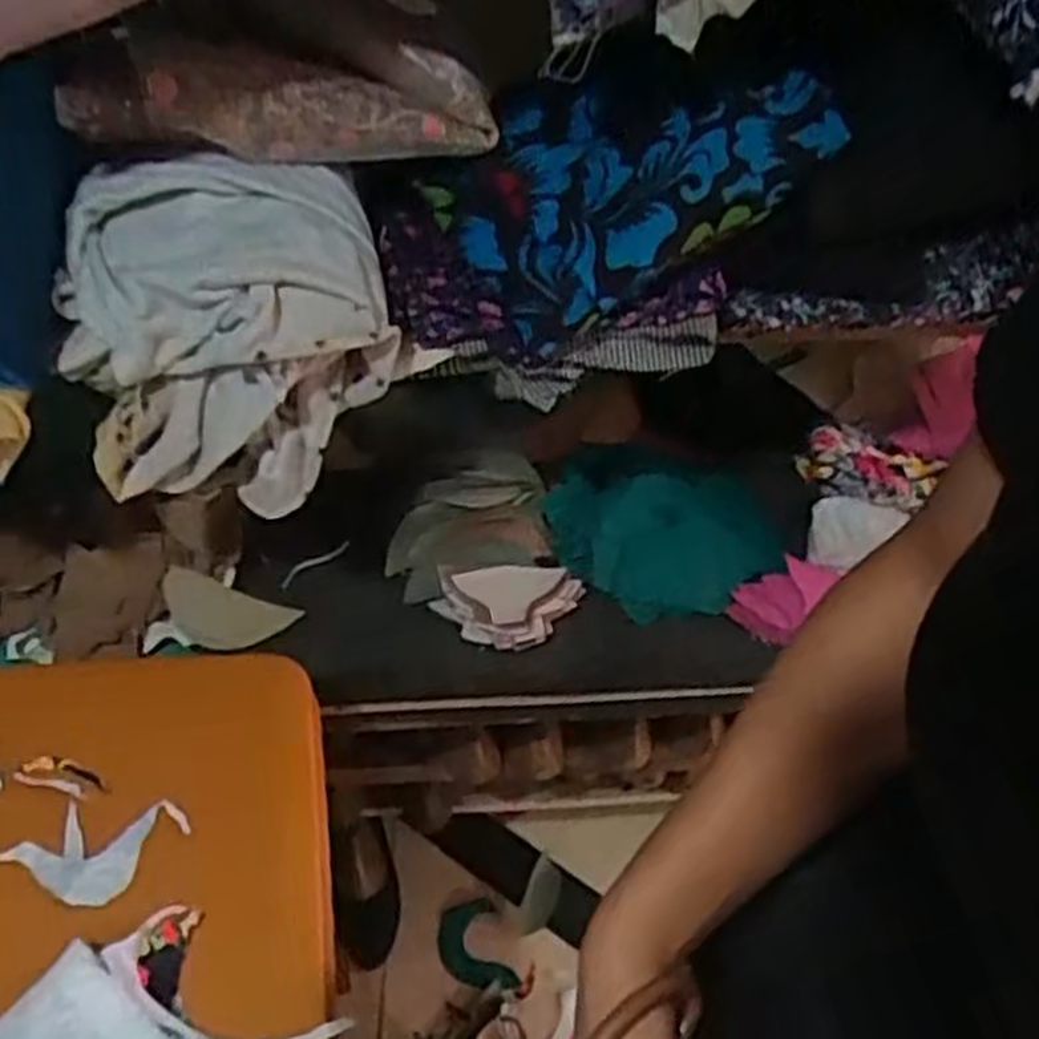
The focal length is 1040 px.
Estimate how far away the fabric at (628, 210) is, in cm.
64.1
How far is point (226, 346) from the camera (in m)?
0.564
